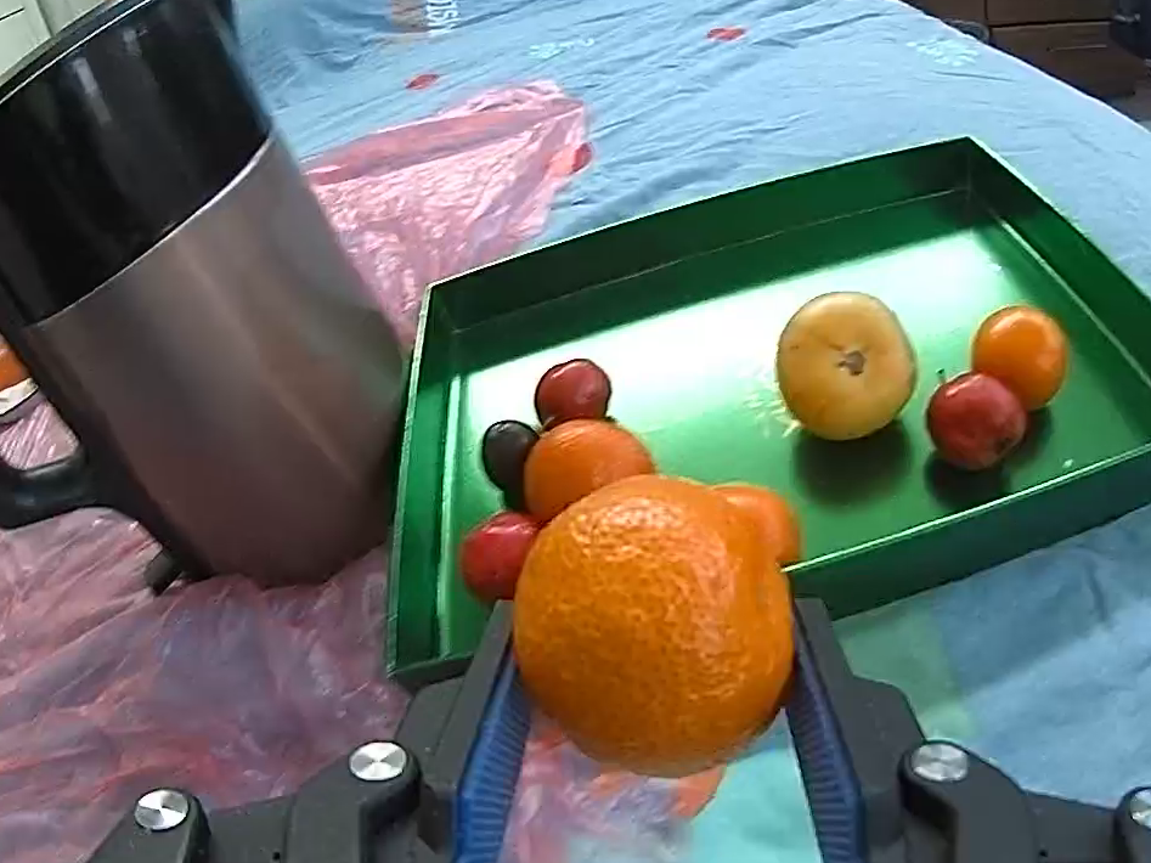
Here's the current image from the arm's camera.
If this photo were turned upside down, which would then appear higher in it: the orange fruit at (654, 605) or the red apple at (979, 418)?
the orange fruit
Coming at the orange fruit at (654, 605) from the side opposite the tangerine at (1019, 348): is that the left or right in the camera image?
left
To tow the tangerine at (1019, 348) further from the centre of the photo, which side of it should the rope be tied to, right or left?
right
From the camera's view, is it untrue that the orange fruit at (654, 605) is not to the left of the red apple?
yes
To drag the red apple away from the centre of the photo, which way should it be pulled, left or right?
right
